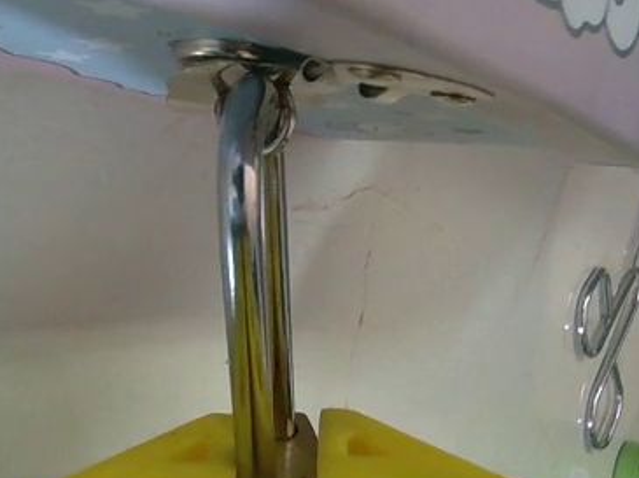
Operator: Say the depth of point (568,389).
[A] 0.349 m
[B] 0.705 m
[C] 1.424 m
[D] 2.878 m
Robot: A
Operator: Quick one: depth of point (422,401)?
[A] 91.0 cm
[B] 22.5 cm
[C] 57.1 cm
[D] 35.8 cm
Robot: B
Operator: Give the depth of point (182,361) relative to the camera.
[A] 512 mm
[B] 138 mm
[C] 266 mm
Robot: B
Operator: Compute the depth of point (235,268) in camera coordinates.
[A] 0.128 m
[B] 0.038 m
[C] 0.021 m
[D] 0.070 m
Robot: D
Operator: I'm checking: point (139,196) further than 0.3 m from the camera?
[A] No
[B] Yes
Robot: A
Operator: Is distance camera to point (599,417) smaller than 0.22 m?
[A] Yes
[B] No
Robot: B
